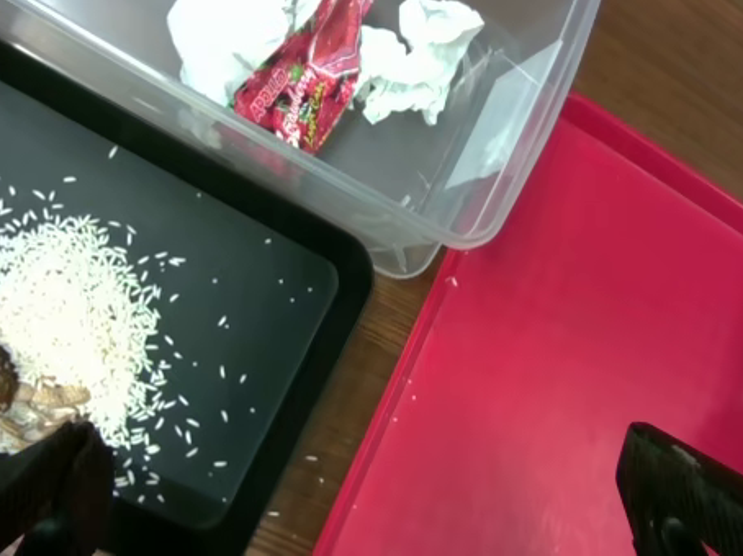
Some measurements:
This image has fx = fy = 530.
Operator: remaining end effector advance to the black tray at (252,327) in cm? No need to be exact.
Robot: 18
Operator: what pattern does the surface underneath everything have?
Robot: It has a brown wood grain pattern.
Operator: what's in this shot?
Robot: A black tray with a pile of white rice-like grains, an empty red tray, and a clear plastic bin holding crumpled white paper and a red wrapper.
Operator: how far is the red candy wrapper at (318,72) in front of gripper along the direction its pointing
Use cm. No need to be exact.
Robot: 25
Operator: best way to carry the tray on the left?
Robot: keep it level, avoid spilling
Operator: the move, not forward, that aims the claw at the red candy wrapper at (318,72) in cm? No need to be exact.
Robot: left: 3 / up: 4
